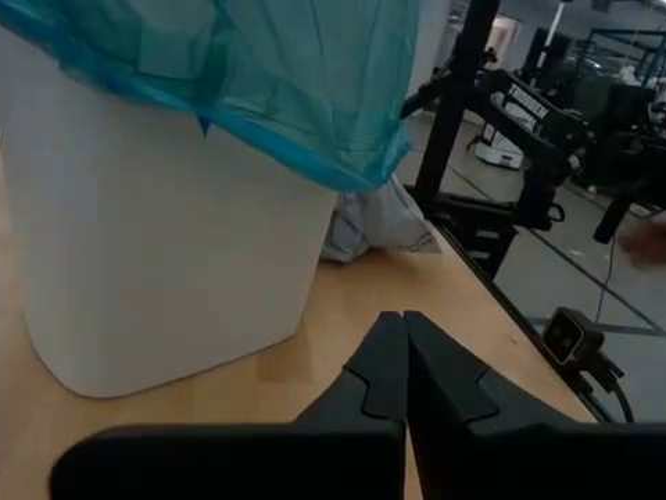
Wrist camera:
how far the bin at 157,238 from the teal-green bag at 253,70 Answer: Approx. 4.0 in.
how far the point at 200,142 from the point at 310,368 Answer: Approx. 8.0 in.
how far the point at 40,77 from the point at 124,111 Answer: Approx. 1.3 in.
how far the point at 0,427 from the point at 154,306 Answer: Approx. 4.1 in.
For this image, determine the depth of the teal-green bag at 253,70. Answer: Approx. 8.4 in.
